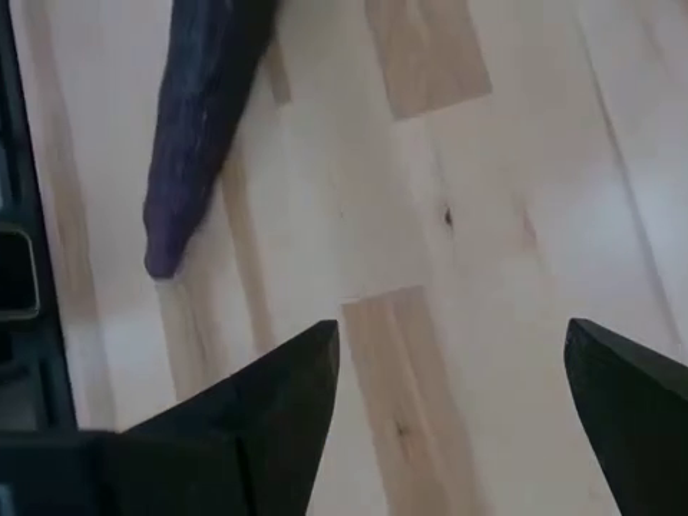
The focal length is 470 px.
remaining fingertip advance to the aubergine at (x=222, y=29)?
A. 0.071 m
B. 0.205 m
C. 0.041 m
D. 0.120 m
D
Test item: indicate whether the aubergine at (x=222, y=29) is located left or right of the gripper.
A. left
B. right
A
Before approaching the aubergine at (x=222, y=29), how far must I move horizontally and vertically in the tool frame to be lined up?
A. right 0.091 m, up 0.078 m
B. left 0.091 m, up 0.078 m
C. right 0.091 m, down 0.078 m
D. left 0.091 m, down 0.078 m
B
